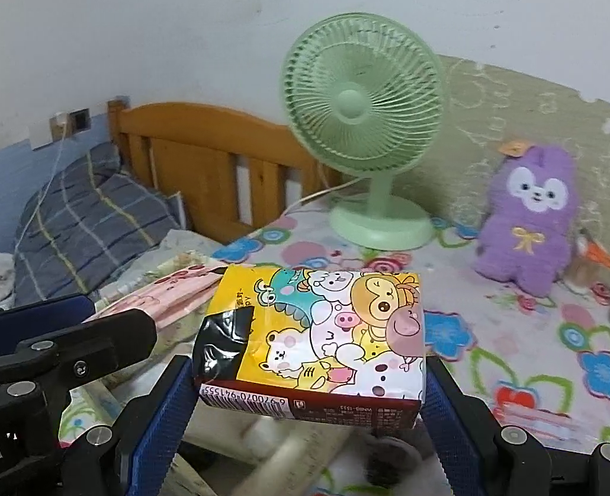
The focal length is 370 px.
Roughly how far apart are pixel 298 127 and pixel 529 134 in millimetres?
358

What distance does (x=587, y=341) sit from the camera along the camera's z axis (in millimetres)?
351

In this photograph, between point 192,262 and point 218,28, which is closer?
point 192,262

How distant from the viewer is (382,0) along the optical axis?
0.519 m

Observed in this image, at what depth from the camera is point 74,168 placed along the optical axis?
106.0 cm

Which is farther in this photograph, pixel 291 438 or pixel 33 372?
pixel 291 438

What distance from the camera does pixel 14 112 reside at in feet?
2.920

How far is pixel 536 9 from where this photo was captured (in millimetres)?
375

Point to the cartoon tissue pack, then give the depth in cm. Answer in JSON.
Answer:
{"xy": [318, 338], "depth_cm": 10.9}

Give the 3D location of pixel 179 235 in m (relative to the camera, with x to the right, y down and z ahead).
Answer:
(-0.273, -0.029, 0.765)

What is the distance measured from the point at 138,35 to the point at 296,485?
1.256m

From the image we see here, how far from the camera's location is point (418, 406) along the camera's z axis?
0.092m

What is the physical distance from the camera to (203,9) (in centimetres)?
75.8

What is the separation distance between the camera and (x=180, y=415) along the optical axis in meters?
0.093

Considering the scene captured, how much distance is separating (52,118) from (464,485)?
1.422 metres

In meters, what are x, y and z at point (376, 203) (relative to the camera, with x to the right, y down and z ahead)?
(0.111, -0.070, 0.561)

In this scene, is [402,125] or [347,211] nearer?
[402,125]

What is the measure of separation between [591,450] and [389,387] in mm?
314
